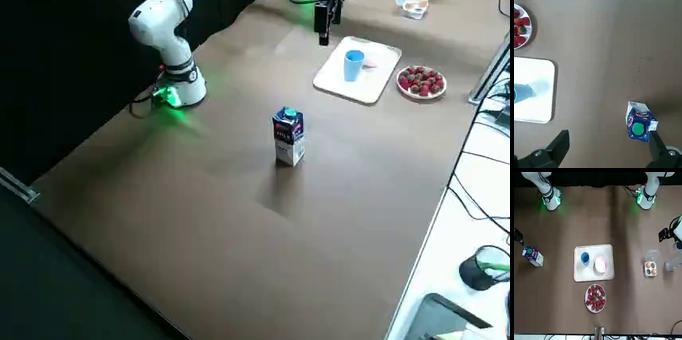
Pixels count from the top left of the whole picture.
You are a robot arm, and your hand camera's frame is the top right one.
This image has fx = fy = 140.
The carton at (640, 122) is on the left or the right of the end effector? right
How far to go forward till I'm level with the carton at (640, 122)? roughly 21.8 centimetres
